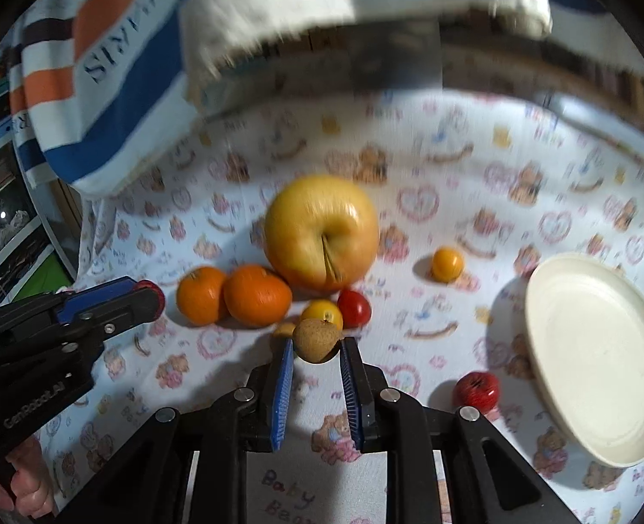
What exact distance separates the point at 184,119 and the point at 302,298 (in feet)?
0.54

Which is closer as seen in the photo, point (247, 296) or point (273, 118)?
point (247, 296)

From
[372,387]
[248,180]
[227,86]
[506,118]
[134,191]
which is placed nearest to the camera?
[372,387]

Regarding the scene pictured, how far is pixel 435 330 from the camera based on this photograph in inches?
6.54

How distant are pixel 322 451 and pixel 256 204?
225 millimetres

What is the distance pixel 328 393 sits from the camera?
14.2cm

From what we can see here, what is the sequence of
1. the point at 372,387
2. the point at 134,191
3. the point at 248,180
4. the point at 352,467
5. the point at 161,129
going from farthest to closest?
1. the point at 134,191
2. the point at 248,180
3. the point at 161,129
4. the point at 352,467
5. the point at 372,387

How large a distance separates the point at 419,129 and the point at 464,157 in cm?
4.0

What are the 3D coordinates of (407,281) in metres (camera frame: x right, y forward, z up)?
(0.070, 0.209, -0.016)

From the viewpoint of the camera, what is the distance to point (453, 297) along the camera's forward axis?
187mm

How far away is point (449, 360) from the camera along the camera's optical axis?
0.478 ft

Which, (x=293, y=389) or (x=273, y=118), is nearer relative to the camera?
(x=293, y=389)

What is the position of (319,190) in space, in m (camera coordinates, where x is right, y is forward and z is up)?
(-0.002, 0.174, 0.049)

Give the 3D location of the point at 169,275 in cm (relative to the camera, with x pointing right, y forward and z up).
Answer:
(-17.7, 26.9, -1.4)

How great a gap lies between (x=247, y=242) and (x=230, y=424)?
23.2cm

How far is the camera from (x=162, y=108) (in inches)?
6.05

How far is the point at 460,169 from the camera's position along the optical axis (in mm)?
172

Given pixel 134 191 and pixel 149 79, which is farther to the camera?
pixel 134 191

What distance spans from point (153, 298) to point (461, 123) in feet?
0.75

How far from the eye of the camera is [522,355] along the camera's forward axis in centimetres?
13.3

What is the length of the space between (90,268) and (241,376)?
16.93 inches

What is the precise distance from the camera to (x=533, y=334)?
0.12 meters

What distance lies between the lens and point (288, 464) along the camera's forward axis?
108mm
